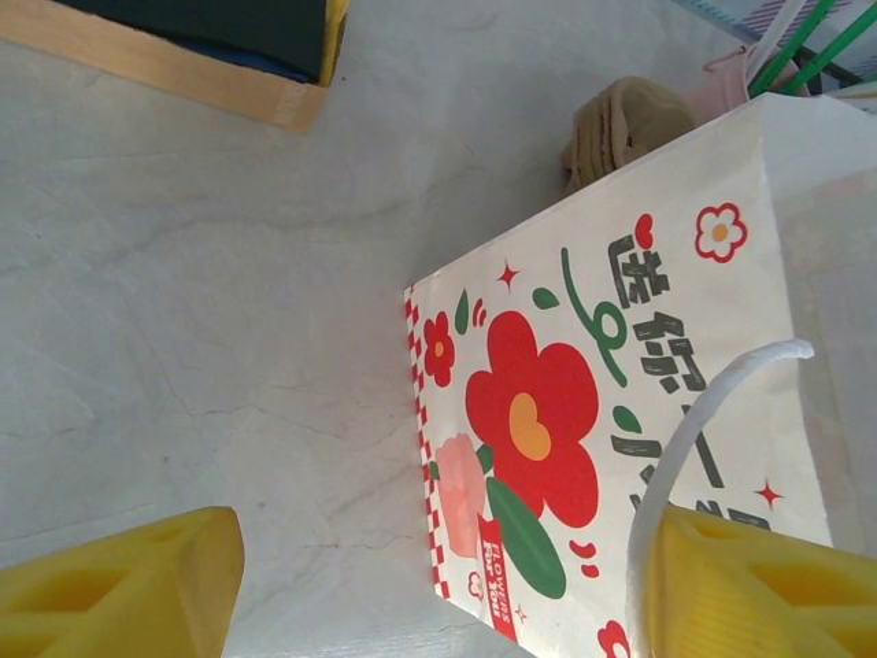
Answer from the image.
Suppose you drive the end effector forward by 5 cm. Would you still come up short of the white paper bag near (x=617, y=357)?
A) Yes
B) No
A
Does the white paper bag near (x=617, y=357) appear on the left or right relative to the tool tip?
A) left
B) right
B
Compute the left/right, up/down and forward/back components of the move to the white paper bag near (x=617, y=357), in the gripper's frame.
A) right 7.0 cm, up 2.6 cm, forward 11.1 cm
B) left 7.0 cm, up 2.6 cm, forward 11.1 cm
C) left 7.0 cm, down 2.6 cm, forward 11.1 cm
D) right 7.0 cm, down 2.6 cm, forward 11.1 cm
D
